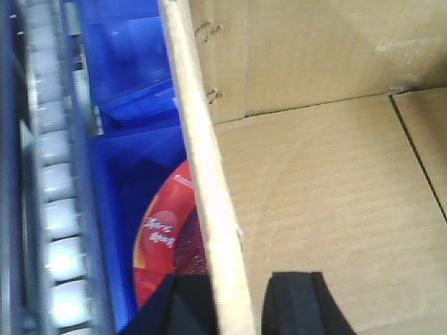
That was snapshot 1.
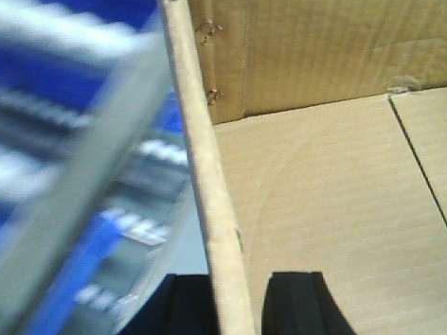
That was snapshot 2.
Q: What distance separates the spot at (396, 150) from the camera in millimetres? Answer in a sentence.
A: The estimated depth of the spot at (396, 150) from the camera is 319mm.
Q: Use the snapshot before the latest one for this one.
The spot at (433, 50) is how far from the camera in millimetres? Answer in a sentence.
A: The spot at (433, 50) is at a depth of 313mm.
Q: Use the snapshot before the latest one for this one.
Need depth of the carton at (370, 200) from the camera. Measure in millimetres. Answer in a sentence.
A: The scene depth at the carton at (370, 200) is 311mm.
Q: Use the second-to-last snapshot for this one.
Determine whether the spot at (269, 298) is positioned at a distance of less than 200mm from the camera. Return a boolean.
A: True
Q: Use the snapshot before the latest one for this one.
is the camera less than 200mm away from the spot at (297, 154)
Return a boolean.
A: False
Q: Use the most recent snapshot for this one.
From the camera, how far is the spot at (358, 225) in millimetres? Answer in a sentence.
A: The spot at (358, 225) has a depth from the camera of 291mm.
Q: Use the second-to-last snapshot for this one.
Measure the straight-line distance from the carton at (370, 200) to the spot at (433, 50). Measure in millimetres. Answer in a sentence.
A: distance from the carton at (370, 200) to the spot at (433, 50) is roughly 109mm
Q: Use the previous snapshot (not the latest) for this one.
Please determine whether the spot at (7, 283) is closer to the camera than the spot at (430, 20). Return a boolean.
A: False
